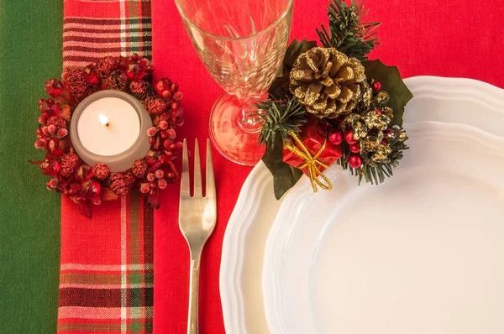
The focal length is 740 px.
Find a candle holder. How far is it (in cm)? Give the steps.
Pixel: (109, 133)
Endpoints: (57, 191), (161, 79)
Apparent size = √((161 − 57)² + (191 − 79)²) = 153 px
Actual size ≈ 9.6 cm
Depth = focal length × actual size / apparent size = 740 × 9.6 / 153 = 46.4 cm
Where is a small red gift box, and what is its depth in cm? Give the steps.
Pixel: (313, 147)
Endpoints: (286, 163), (327, 137)
Apparent size = √((327 − 286)² + (163 − 137)²) = 49 px
Actual size ≈ 2.6 cm
Depth = focal length × actual size / apparent size = 740 × 2.6 / 49 = 39.3 cm
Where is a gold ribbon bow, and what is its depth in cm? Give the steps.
Pixel: (311, 164)
Endpoints: (291, 132), (328, 190)
Apparent size = √((328 − 291)² + (190 − 132)²) = 69 px
Actual size ≈ 3.8 cm
Depth = focal length × actual size / apparent size = 740 × 3.8 / 69 = 40.8 cm
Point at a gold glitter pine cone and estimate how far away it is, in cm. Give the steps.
Pixel: (327, 81)
Endpoints: (293, 67), (360, 96)
Apparent size = √((360 − 293)² + (96 − 67)²) = 73 px
Actual size ≈ 3.8 cm
Depth = focal length × actual size / apparent size = 740 × 3.8 / 73 = 38.5 cm
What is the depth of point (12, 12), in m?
0.519
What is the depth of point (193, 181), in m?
0.475
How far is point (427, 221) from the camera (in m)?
0.432
